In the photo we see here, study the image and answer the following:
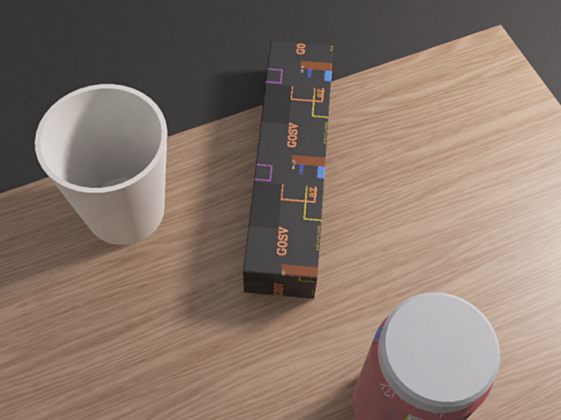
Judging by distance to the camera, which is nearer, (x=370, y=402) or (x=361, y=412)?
(x=370, y=402)

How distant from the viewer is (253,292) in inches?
19.85

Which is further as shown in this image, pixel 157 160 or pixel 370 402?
pixel 157 160

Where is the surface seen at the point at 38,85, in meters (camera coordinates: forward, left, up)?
(0.584, 0.183, 0.094)

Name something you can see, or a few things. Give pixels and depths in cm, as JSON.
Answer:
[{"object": "jar", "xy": [428, 362], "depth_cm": 36.8}]

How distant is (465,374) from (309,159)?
0.199m

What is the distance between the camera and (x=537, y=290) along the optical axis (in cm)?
51.2

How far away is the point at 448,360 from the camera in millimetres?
369

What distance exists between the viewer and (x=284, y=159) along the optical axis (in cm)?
51.6

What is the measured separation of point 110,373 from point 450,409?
218mm

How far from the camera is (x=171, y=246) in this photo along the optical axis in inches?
20.52

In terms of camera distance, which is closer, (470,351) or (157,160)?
(470,351)

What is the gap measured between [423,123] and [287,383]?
8.74 inches

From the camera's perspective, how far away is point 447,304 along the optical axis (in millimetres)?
383

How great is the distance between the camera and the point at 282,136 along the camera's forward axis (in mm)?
525

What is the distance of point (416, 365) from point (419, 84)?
285 millimetres

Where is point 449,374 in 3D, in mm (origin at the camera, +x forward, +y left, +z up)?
(366, -80, -78)

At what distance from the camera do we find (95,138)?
1.652ft
